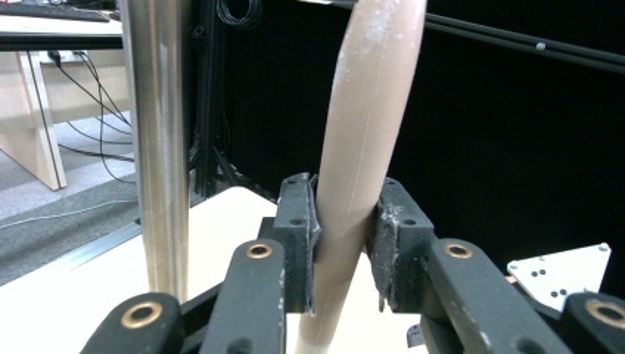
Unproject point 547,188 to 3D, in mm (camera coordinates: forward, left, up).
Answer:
(829, -614, -28)

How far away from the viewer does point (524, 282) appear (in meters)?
0.27

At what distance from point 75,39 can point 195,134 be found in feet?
1.87

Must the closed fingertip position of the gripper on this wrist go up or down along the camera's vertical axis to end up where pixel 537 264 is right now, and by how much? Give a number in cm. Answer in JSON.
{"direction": "down", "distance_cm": 6.8}

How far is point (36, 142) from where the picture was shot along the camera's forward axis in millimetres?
1298

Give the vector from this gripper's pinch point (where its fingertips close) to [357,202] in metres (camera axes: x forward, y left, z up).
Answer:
(-0.027, -0.003, 0.001)

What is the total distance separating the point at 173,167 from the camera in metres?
0.11

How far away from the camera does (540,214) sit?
0.86m

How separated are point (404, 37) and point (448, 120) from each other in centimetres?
93.0

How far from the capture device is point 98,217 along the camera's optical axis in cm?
131.9

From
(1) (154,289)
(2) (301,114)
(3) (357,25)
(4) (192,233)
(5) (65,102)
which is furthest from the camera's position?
(5) (65,102)

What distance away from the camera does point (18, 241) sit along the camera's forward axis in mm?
1154

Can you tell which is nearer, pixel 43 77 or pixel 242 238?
pixel 242 238

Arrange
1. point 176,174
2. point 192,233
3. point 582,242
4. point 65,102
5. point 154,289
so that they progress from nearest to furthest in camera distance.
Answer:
point 176,174 < point 154,289 < point 192,233 < point 582,242 < point 65,102

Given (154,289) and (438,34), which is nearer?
(154,289)

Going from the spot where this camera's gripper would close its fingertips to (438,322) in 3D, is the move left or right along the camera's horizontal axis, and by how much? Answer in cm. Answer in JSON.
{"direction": "right", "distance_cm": 1.8}

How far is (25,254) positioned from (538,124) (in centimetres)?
165.9

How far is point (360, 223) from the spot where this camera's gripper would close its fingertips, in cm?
2.4

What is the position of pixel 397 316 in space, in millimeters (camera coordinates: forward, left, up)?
(481, -128, -210)

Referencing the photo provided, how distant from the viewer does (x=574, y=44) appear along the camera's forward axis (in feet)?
2.37

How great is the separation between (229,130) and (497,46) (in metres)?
1.03

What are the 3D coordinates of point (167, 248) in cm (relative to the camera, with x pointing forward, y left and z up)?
(13.1, 6.0, -2.9)

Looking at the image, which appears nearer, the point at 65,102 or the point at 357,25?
the point at 357,25

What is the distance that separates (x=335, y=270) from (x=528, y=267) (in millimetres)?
256

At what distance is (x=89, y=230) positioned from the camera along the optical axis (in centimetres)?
125.3

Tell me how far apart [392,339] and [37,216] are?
1.46 m

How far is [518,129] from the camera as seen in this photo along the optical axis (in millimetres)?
824
